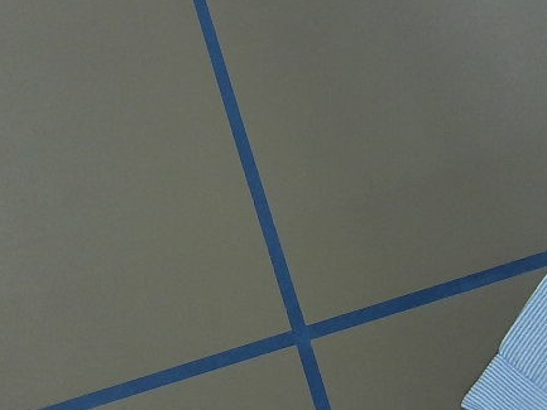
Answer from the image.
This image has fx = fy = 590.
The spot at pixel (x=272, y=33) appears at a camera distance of 0.470 m.
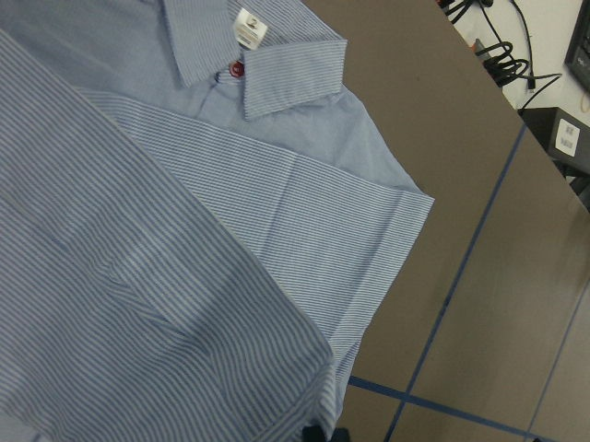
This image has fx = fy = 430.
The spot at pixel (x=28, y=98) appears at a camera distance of 0.224 m.
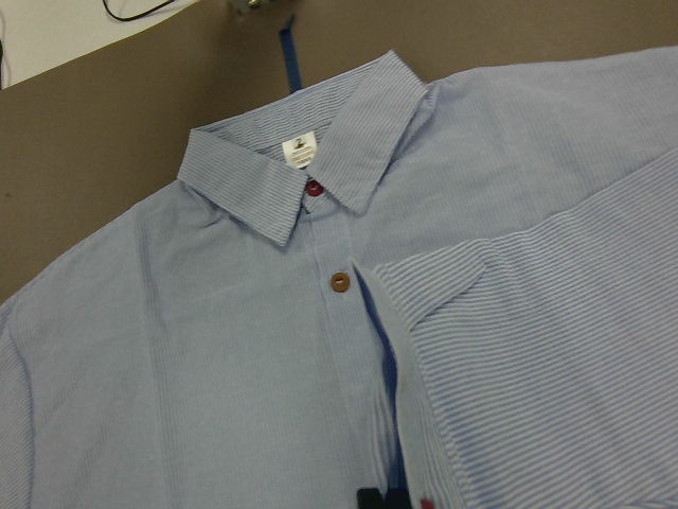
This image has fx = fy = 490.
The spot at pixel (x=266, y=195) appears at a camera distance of 0.347 m.
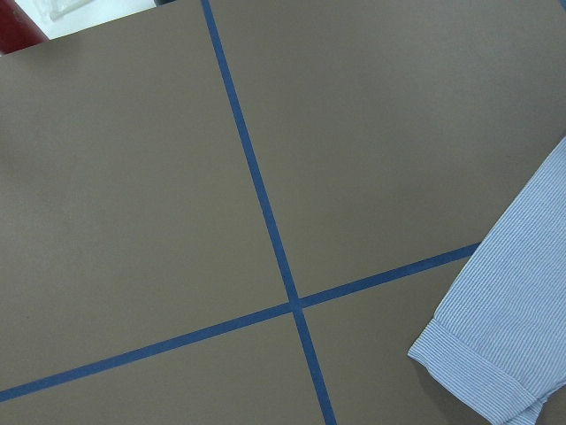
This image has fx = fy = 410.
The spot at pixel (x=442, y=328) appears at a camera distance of 0.385 m.
